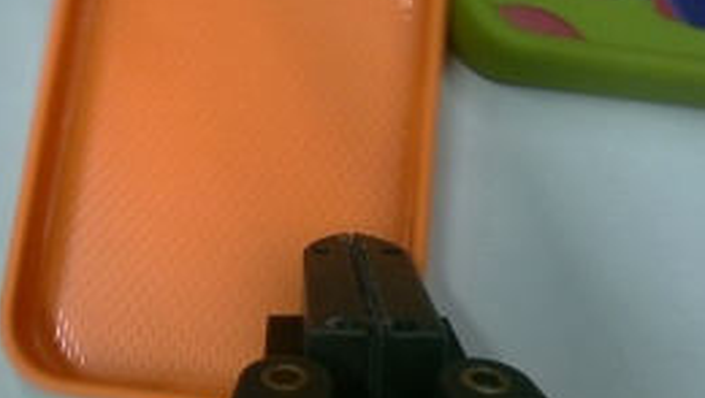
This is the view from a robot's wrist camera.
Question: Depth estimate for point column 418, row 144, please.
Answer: 10.9 cm

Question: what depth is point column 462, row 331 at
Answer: 11.4 cm

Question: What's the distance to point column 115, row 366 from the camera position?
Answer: 10.6 cm

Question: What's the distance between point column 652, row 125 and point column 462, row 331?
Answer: 5.8 cm

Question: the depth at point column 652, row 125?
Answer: 12.8 cm

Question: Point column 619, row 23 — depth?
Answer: 12.0 cm

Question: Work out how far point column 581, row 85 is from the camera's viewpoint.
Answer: 12.1 cm

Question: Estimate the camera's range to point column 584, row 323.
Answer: 11.7 cm

